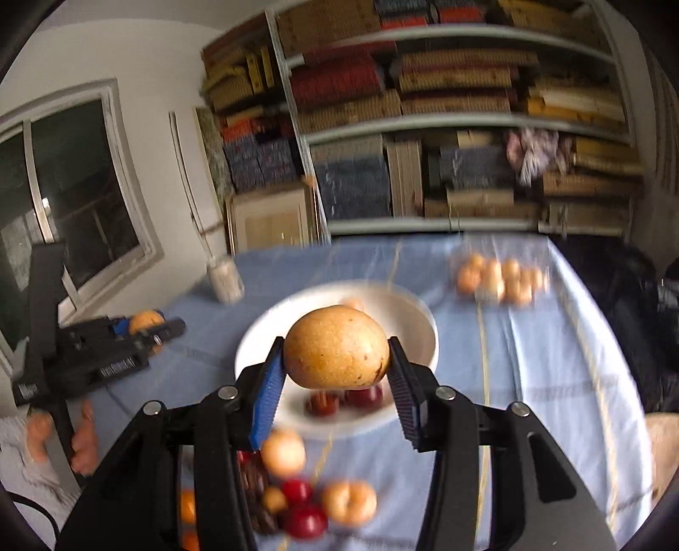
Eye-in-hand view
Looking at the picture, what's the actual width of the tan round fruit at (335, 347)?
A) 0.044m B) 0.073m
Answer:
A
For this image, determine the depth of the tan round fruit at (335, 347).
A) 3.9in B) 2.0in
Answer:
A
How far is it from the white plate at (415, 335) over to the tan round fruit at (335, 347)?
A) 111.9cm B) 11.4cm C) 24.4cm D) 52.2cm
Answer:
C
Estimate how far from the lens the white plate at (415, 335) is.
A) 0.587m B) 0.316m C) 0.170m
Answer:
B
